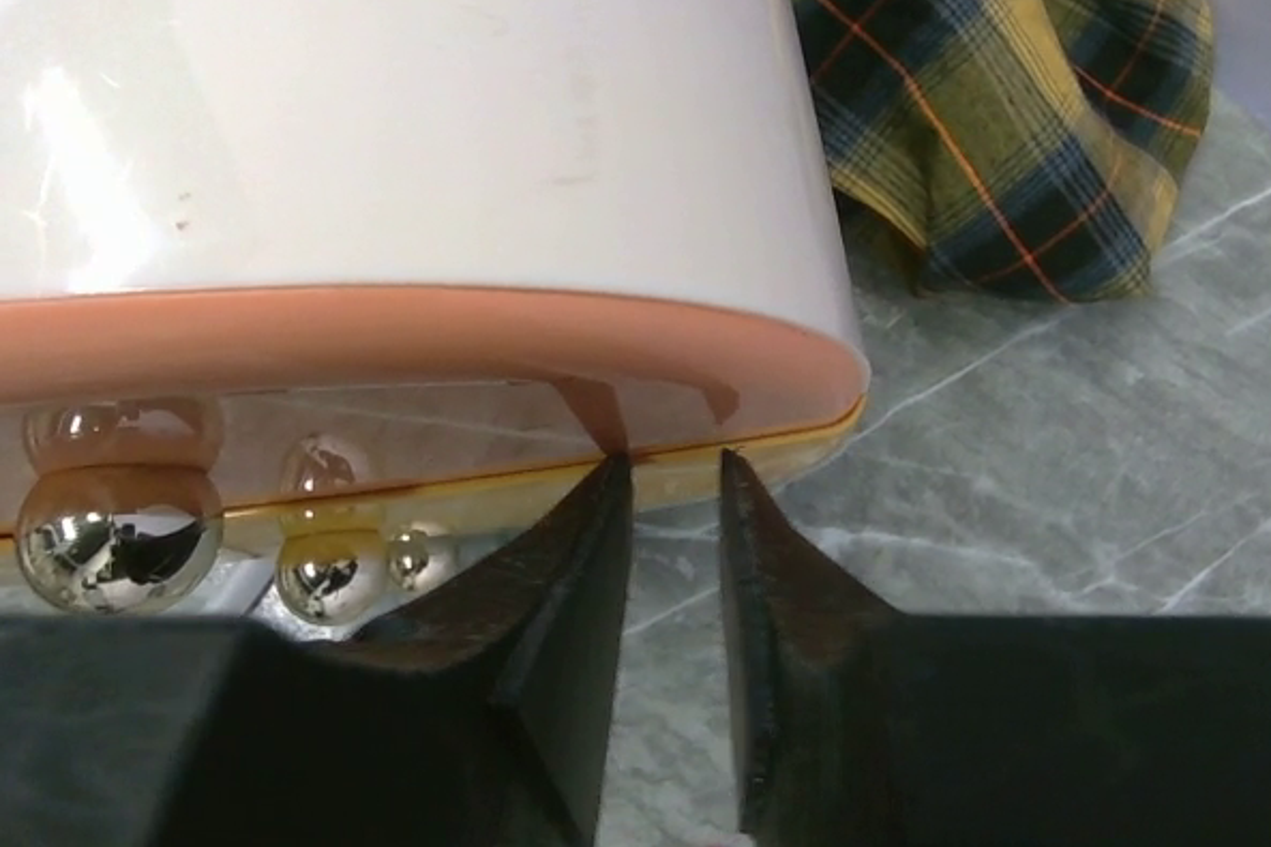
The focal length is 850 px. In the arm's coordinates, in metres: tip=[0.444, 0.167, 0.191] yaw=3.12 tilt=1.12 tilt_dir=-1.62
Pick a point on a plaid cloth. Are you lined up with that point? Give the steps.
Plaid cloth: pixel (1008, 33)
Going straight down, the gripper lands at: (671, 478)
Gap right in the picture ≈ 0.108 m
Gap up in the picture ≈ 0.154 m
Picture right, in the arm's axes = (cos(yaw), sin(yaw)) = (cos(3.12), sin(3.12)) = (-1.000, 0.022)
Picture up, in the arm's axes = (-sin(yaw), cos(yaw)) = (-0.022, -1.000)
Move = gap right × picture right + gap up × picture up = 0.108 × (-1.000, 0.022) + 0.154 × (-0.022, -1.000) = (-0.111, -0.152) m
Target = tip + move = (0.444, 0.167) + (-0.111, -0.152) = (0.333, 0.015) m
Distance to move = √((-0.111)² + (-0.152)²) = 0.188 m
Lined up (within 0.02 m)? 0.188 ≥ 0.02, so no
